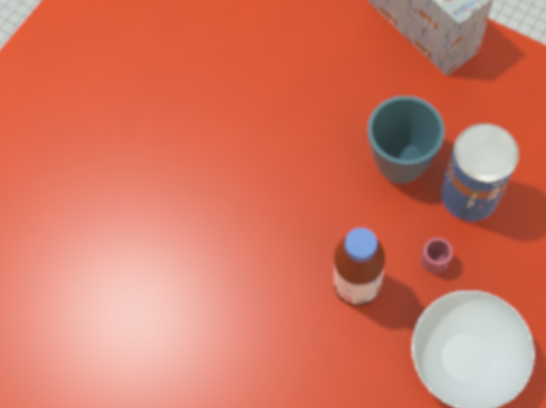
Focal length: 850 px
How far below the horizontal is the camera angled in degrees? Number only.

67

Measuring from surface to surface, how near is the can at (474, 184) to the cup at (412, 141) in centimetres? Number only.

1.5

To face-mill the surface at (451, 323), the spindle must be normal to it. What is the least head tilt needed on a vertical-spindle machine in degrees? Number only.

37

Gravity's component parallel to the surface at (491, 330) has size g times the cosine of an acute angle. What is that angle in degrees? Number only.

53

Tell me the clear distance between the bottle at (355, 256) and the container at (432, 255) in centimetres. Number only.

5.0

